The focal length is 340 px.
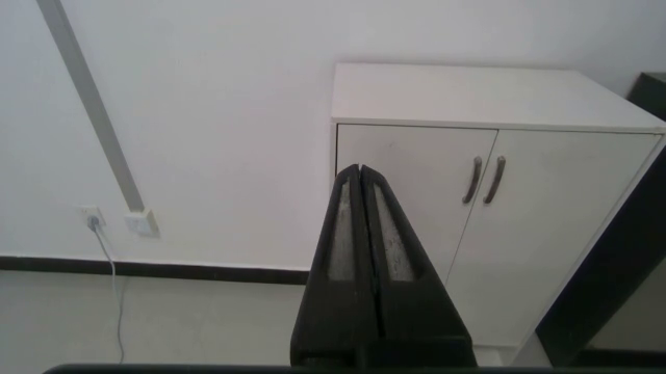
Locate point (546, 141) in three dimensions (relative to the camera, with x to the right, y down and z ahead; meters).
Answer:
(0.314, -0.073, 0.497)

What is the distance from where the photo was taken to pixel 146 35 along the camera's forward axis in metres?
0.681

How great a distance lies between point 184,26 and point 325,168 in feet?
1.391

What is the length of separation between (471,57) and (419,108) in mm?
280

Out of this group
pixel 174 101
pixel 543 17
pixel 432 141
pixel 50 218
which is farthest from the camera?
pixel 50 218

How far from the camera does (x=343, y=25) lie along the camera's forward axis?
0.659 metres

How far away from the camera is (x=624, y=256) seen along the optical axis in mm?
701

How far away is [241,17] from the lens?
65.5 centimetres

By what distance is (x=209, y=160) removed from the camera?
857 mm

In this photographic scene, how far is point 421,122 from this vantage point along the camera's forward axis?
47.9 cm

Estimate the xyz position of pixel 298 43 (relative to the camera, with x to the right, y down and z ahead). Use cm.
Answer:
(-6.6, -29.6, 68.1)

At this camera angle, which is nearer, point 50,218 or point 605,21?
point 605,21

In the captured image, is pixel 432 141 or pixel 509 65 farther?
pixel 509 65

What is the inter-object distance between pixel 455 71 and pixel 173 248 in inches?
36.69

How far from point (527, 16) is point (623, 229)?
47.7 centimetres

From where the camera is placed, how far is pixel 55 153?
0.863 meters

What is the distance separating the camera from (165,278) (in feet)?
3.722

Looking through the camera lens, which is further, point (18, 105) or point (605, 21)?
point (18, 105)

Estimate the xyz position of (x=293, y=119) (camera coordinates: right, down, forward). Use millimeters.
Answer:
(-85, -163, 780)

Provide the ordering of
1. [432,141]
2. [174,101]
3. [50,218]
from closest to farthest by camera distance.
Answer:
[432,141]
[174,101]
[50,218]

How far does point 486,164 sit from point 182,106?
641mm

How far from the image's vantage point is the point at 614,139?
1.613 feet

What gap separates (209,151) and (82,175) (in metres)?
0.367
